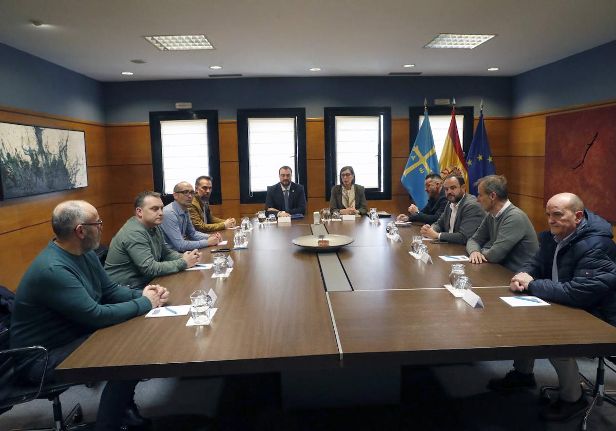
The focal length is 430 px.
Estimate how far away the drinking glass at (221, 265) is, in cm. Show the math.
Edge pixels: (220, 253), (220, 274)
Actual size parallel to the image plane: about 13.7 cm
Size in the image = 274 - 253 = 21 px
Depth = focal length * actual size / size in the image = 430 * 13.7 / 21 = 280.5 cm
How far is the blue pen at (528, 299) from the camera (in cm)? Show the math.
Edge pixels: (514, 297), (541, 302)
Actual size parallel to the image plane: about 13.7 cm
Size in the image = sqrt((541 - 514)^2 + (302 - 297)^2) = 27 px
Depth = focal length * actual size / size in the image = 430 * 13.7 / 27 = 218.2 cm
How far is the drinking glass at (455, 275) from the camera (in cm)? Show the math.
Edge pixels: (458, 262), (453, 286)
Actual size parallel to the image plane: about 13.2 cm
Size in the image = sqrt((458 - 453)^2 + (286 - 262)^2) = 25 px
Depth = focal length * actual size / size in the image = 430 * 13.2 / 25 = 227.0 cm
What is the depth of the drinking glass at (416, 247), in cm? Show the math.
Edge pixels: (418, 235), (414, 256)
Actual size parallel to the image plane: about 15.8 cm
Size in the image = sqrt((418 - 414)^2 + (256 - 235)^2) = 21 px
Depth = focal length * actual size / size in the image = 430 * 15.8 / 21 = 323.5 cm
